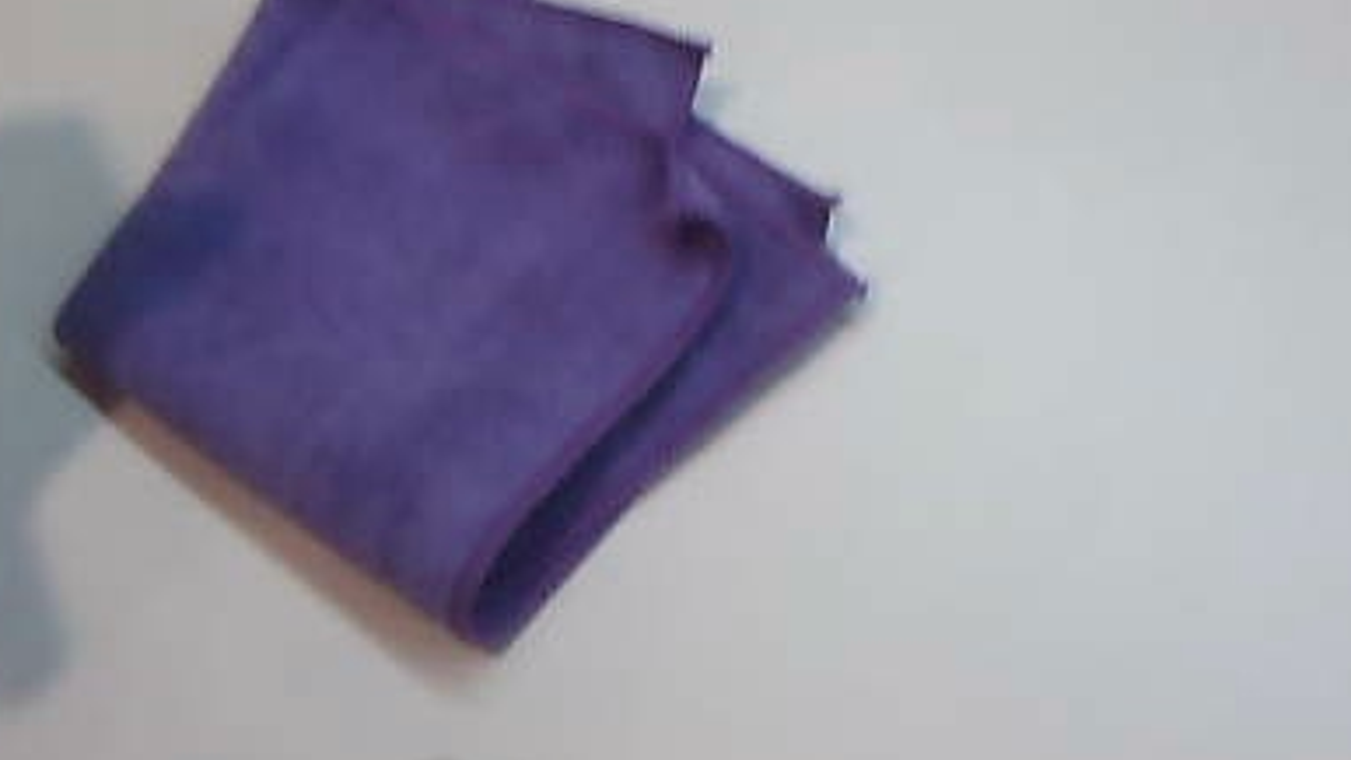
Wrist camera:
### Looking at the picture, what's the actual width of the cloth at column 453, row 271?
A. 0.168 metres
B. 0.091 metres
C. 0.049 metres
A

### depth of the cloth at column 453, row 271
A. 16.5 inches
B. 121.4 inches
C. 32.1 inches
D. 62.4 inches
A

